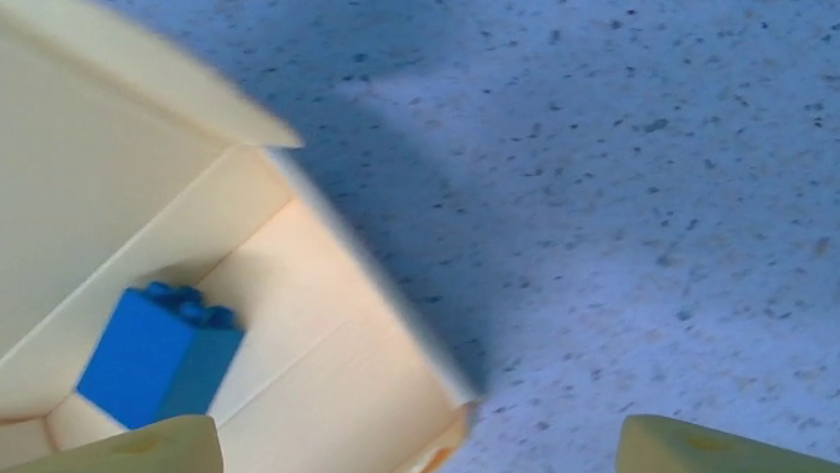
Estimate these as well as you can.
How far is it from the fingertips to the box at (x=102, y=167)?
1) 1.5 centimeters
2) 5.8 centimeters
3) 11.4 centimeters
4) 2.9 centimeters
3
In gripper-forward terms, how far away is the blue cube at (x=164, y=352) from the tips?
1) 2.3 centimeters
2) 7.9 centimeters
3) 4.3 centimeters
2
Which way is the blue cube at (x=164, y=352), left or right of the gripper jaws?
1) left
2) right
1
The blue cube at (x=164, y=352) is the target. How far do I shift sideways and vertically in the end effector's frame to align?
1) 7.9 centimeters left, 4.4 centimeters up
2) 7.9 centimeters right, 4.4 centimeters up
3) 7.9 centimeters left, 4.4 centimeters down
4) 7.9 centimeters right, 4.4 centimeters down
3
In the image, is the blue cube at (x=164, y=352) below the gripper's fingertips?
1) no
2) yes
1
